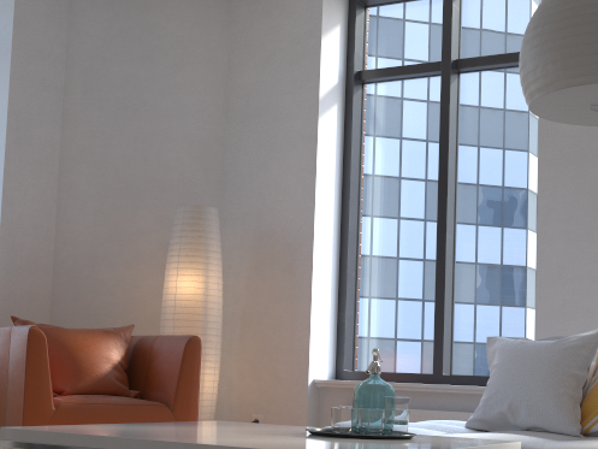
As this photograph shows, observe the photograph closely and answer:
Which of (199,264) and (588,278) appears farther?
(199,264)

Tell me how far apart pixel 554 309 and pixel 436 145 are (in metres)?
1.40

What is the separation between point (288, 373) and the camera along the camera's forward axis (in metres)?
6.15

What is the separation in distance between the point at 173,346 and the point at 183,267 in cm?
76

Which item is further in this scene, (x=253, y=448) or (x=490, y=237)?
(x=490, y=237)

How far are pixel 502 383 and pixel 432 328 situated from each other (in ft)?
6.30

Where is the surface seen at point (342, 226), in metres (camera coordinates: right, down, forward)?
(0.26, 0.02, 6.51)

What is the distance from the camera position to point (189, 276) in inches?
233

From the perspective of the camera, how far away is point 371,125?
665 cm

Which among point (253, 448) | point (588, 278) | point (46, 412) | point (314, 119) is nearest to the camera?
point (253, 448)

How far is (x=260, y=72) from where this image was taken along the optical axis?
21.5ft

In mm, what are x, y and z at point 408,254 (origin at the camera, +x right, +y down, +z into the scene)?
(654, 182, 6413)

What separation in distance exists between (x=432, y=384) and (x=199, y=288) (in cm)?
138

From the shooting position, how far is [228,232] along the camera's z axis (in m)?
6.49

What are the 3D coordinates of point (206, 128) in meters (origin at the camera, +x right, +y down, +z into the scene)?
(-0.57, -0.59, 6.57)

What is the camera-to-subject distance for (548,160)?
18.4 ft

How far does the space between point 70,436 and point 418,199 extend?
4021mm

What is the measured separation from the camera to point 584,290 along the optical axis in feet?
17.8

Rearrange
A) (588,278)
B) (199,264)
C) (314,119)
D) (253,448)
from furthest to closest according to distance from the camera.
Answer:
1. (314,119)
2. (199,264)
3. (588,278)
4. (253,448)

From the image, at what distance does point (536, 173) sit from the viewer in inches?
241

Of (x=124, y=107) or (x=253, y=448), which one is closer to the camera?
(x=253, y=448)

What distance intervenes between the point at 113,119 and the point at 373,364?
3.61 meters

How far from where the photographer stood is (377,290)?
6.47 metres
